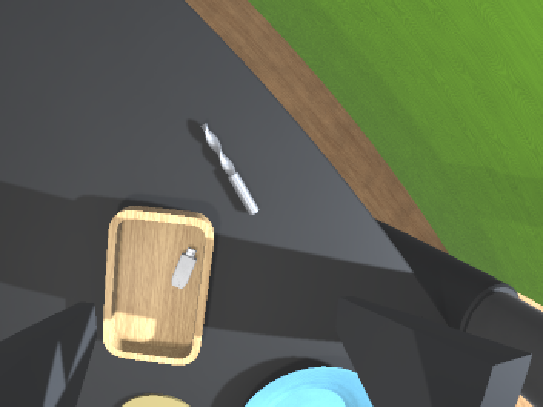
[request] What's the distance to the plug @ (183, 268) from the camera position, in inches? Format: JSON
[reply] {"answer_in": 13.6}
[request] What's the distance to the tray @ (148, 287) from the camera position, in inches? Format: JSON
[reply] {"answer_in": 13.8}
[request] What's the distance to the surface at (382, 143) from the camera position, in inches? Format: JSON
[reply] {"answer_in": 47.6}
